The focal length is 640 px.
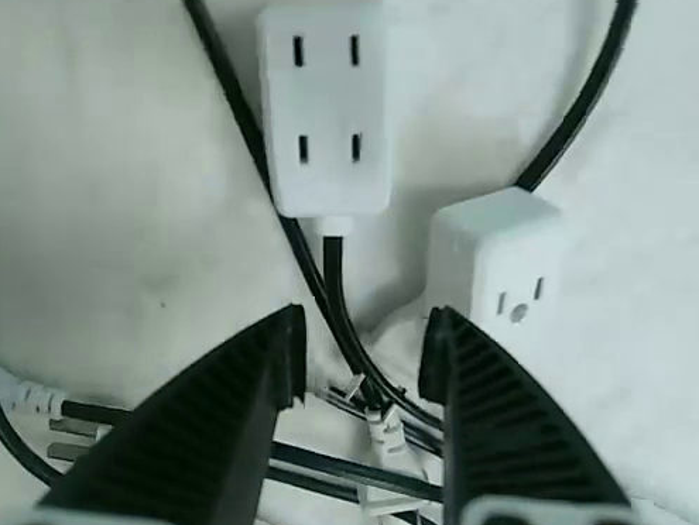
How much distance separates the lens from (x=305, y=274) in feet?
0.606

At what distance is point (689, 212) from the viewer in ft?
0.585

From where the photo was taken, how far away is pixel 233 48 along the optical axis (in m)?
0.160

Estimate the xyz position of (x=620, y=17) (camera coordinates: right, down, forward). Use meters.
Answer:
(0.064, -0.058, 0.154)

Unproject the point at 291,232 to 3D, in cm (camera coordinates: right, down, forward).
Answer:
(-1.6, -0.9, 17.9)

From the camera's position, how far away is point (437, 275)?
0.563 feet

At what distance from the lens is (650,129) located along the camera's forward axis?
168 millimetres

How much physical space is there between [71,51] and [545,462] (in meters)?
0.148

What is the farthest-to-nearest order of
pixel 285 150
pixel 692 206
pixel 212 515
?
pixel 692 206 → pixel 285 150 → pixel 212 515

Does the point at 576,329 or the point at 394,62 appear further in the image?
the point at 576,329

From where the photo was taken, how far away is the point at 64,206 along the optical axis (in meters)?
0.181

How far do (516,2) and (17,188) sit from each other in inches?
5.60

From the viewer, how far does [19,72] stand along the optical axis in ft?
0.545

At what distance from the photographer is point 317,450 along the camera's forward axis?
0.220 meters

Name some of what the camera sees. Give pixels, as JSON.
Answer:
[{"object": "black cables", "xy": [333, 281]}]

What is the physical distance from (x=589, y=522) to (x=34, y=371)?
18.4 cm

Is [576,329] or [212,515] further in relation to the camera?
[576,329]

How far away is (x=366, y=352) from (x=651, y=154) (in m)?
0.096
